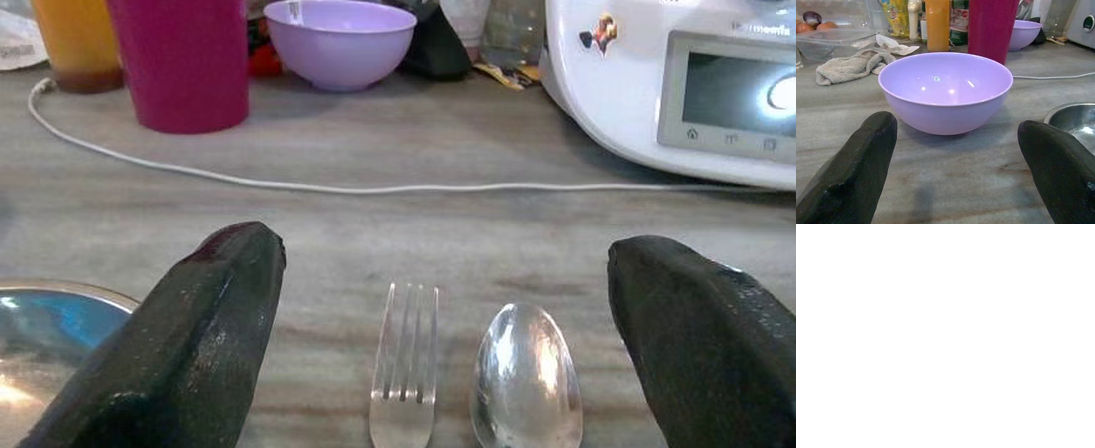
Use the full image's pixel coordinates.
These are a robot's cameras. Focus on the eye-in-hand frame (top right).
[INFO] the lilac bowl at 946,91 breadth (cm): 10.5
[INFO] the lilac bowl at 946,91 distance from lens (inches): 9.7
